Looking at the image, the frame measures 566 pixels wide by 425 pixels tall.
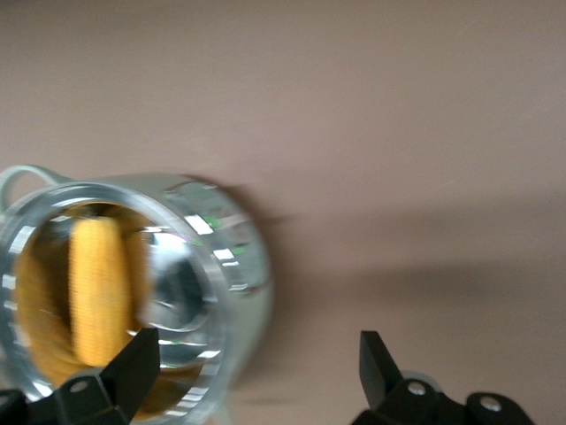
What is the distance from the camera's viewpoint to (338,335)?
38.6cm

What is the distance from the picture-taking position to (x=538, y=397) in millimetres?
355

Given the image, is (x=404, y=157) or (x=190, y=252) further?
(x=404, y=157)

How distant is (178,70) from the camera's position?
1.256 ft

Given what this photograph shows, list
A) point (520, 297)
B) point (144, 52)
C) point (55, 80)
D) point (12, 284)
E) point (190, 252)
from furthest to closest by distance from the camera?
point (55, 80) → point (144, 52) → point (520, 297) → point (12, 284) → point (190, 252)

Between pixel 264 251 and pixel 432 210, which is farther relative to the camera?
pixel 264 251

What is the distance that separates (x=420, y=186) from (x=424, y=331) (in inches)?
6.18

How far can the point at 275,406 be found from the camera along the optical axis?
41.0 centimetres

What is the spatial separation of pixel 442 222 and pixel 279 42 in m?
0.26

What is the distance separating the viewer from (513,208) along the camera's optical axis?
1.110 feet

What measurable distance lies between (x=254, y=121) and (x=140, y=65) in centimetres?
15.1

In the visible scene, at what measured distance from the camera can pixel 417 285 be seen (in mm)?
364

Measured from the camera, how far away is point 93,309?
12.28 inches

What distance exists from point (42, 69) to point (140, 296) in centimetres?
30.9

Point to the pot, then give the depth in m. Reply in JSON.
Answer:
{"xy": [222, 257], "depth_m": 0.294}

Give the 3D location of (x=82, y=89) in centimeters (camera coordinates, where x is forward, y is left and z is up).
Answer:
(40.8, 24.4, 14.9)

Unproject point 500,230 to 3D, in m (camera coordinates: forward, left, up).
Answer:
(0.343, -0.218, -0.017)

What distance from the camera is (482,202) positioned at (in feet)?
1.12
